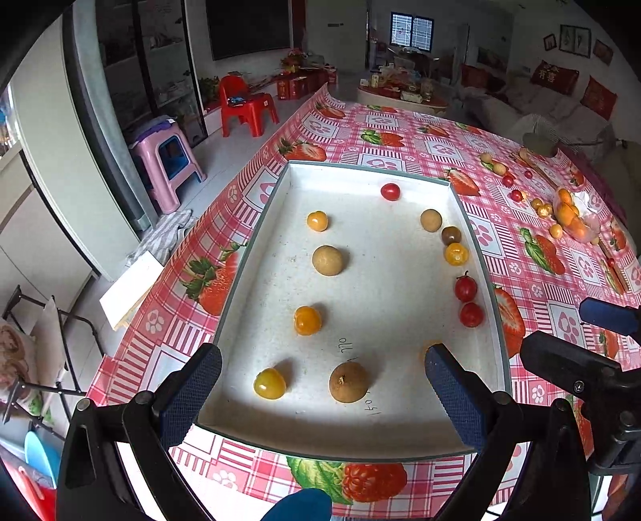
The distance from the red chair near [244, 108] to the spot at pixel [173, 390] is 205.8 centimeters.
Of the pair the pink stool near [168, 160] and the red chair near [244, 108], the one farther out is the red chair.
The extra depth of the spot at pixel [408, 227] over the spot at pixel [173, 390] is 19.3 centimeters.
The difference in camera distance, the spot at pixel [211, 97] minus the spot at pixel [296, 486], is 142.2 centimeters.
The spot at pixel [159, 251] is at a depth of 98.2 centimeters.
Of the spot at pixel [162, 182] and the spot at pixel [345, 326], the one sitting further away is the spot at pixel [162, 182].
In the real scene, the spot at pixel [296, 486] and the pink stool near [168, 160] are separated by 157.3 centimeters, point to point.
